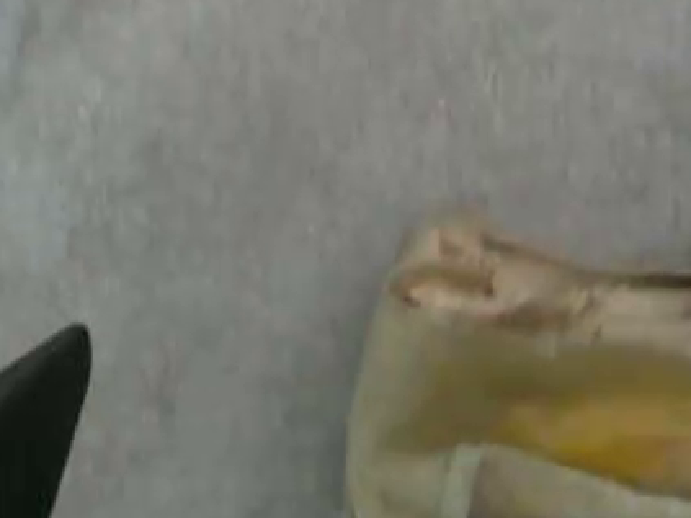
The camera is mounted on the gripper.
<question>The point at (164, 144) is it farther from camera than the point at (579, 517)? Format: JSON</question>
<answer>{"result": true}</answer>
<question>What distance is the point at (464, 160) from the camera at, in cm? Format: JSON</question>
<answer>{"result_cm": 24.9}</answer>
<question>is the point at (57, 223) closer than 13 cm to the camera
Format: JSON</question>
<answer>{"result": false}</answer>
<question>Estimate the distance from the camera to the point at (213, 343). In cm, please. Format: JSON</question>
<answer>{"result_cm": 24.4}</answer>
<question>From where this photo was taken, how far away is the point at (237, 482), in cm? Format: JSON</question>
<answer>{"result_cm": 23.7}</answer>
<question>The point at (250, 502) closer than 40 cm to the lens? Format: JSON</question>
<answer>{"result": true}</answer>
